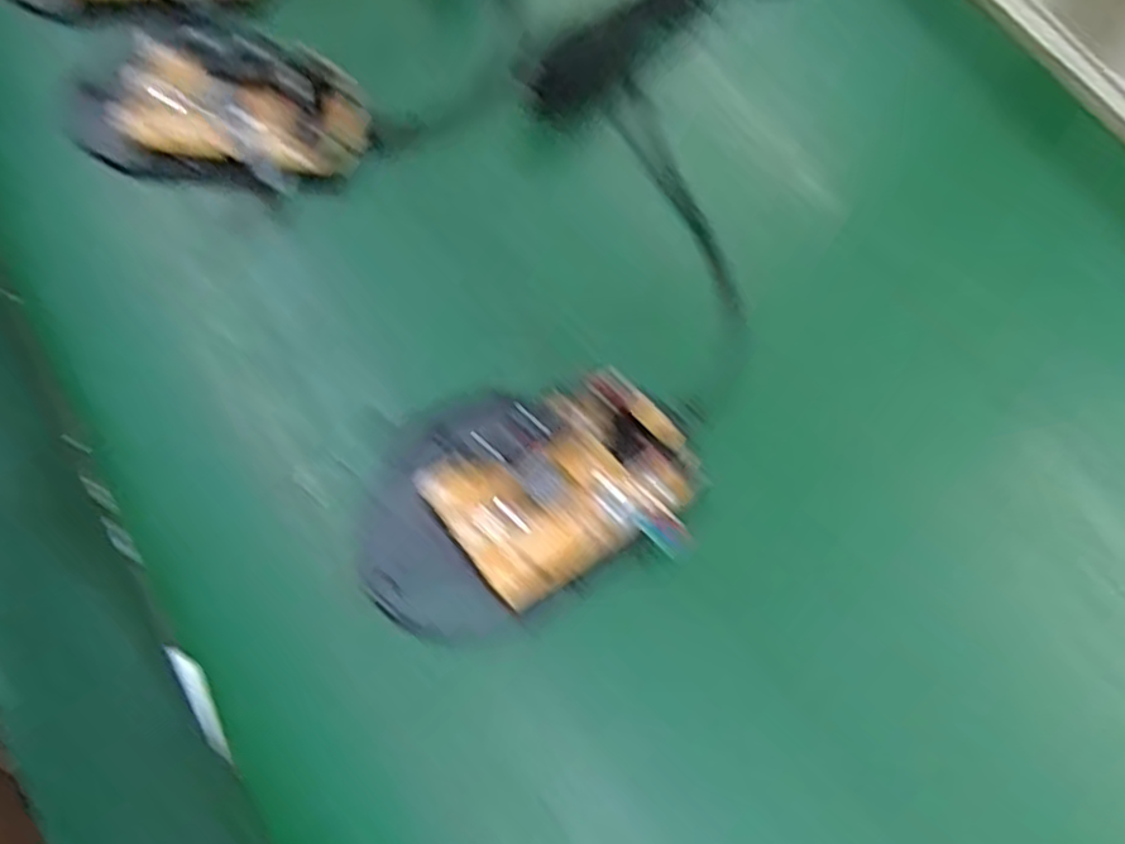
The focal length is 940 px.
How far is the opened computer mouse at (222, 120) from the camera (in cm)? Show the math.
Opposite edges: (69, 98), (377, 139)
Real span ≈ 11.1 cm
Span in the image = √((377 − 69)² + (139 − 98)²) = 311 px
Distance = focal length × real span ÷ span in the image = 940 × 11.1 ÷ 311 = 33.5 cm
